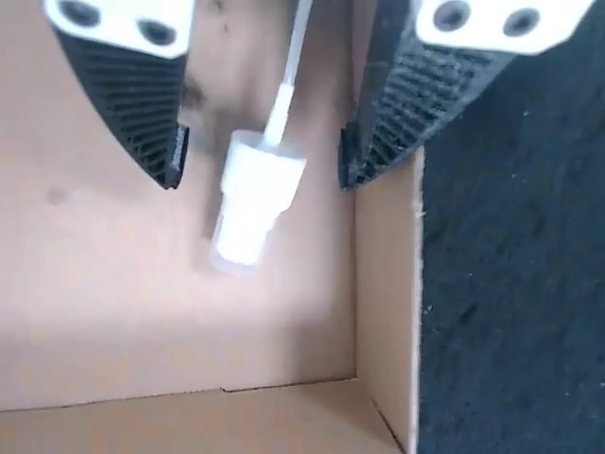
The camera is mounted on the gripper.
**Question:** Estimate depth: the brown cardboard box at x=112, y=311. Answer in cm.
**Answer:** It's 14.2 centimeters away.

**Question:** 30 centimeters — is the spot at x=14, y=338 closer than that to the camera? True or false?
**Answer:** true

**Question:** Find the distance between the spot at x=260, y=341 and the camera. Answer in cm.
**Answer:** Its depth is about 15.2 centimeters.

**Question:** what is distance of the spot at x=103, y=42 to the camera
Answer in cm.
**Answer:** Estimated at 7.6 centimeters.

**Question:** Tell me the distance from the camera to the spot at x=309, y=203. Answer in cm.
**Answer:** 15.1 centimeters, roughly.

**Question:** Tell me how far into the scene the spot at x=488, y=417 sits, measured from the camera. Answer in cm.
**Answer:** It's roughly 17.0 centimeters from the lens.

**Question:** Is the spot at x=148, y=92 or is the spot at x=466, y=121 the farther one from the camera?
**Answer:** That would be the spot at x=466, y=121.

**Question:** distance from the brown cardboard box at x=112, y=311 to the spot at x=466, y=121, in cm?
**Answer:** About 14.1 centimeters.

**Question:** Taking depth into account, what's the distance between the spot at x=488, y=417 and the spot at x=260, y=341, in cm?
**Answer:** About 9.6 centimeters.

